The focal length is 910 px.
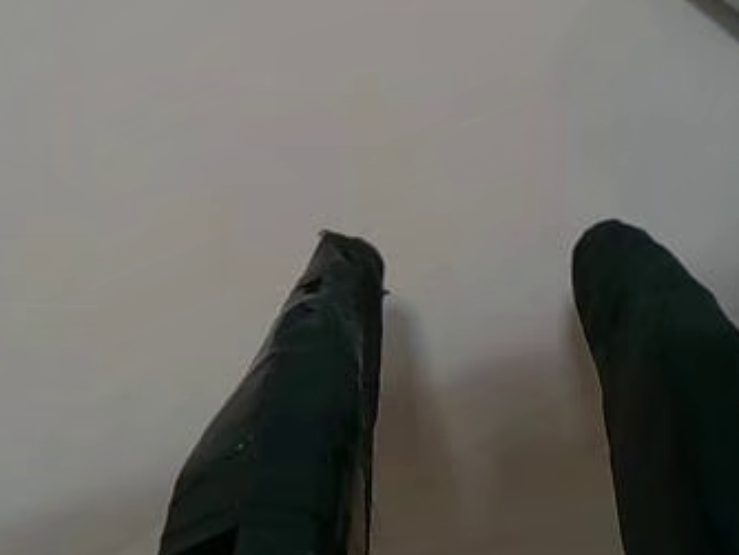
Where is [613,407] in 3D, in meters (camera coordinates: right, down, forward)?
(0.024, 0.013, 0.089)

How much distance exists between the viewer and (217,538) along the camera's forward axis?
0.219 ft

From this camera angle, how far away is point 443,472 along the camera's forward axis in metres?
0.143

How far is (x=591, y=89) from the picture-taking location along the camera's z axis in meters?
0.142

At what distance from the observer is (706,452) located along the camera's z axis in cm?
7.0

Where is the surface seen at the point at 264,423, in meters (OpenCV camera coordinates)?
(-0.008, 0.011, 0.073)

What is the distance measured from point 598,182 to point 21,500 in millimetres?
122

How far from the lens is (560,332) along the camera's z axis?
13.4 cm

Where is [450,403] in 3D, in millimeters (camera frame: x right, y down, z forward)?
(12, 19, 137)

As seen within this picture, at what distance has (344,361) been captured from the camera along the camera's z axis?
0.080m

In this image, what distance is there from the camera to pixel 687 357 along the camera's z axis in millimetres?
78

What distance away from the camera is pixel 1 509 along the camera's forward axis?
17.9cm

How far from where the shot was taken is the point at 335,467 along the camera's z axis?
0.229 ft
